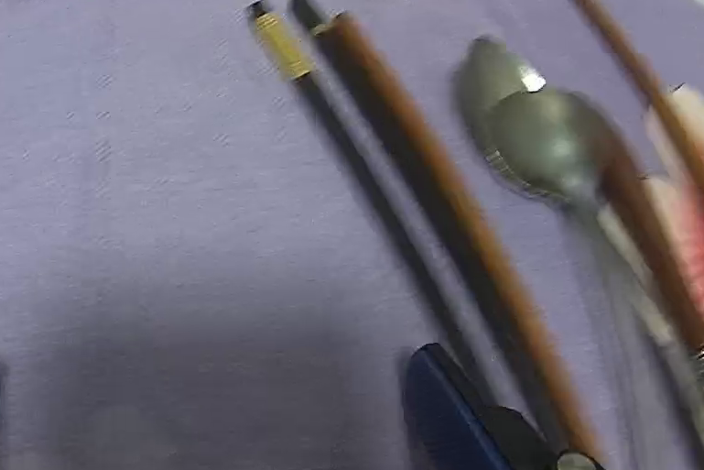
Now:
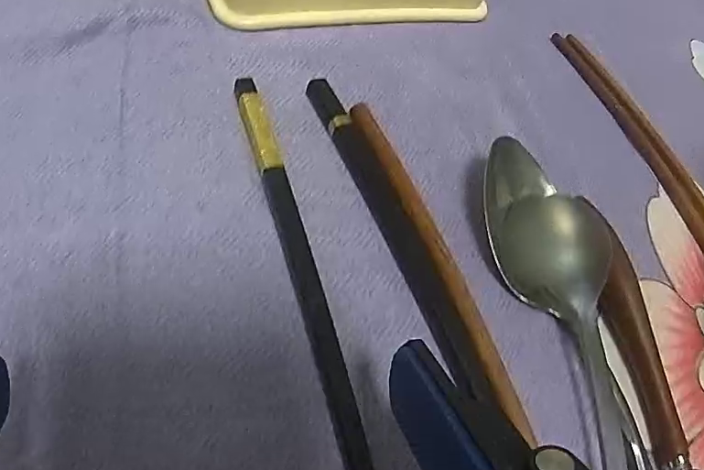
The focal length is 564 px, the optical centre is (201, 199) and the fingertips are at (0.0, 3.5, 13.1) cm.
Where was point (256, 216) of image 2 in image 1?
[243, 121]
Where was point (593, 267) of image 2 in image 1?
[589, 152]
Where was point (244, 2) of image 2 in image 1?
out of view
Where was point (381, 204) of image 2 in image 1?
[368, 106]
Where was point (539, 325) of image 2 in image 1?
[538, 216]
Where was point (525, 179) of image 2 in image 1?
[512, 76]
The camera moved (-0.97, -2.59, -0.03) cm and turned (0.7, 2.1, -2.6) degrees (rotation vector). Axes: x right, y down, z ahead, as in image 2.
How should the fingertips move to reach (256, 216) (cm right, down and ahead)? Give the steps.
Match in image 1: (243, 121)
Lens distortion: small
With the camera's turn undone = (243, 121) rotated by (-0.7, -2.1, 2.6) degrees = (226, 130)
Disparity in y = 130 - 216 = -86 px
Pixels from centre = 130 - 199 = -69 px
Depth = (focal length * move down - pixels from centre * move ahead) / disparity = (564 * (-2.59) - (-69) * (-0.03)) / (-86) = (-1460.76 - 2.07) / (-86) = -1462.83 / (-86) = 17.0 cm
Right of the camera = (x - centre x) * depth / focal length = (256 - 201) * 17.0 / 564 = 1.7 cm
Down from the camera = (y - centre y) * depth / focal length = (216 - 199) * 17.0 / 564 = 0.5 cm
From the fingertips = (right, down, depth) - fingertips = (1.7, 0.5, 17.0) - (0.0, 3.5, 13.1) = (1.7, -3.0, 3.9) cm
Between the fingers? no
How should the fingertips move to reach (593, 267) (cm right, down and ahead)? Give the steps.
Match in image 1: (589, 152)
Lens distortion: too large to triangulate
Depth ~ 13.8 cm
Right of the camera ~ 11.8 cm
Down from the camera ~ 2.0 cm
From the fingertips = (right, down, depth) - fingertips = (11.8, 2.0, 13.8) - (0.0, 3.5, 13.1) = (11.8, -1.5, 0.7) cm
Between the fingers? no
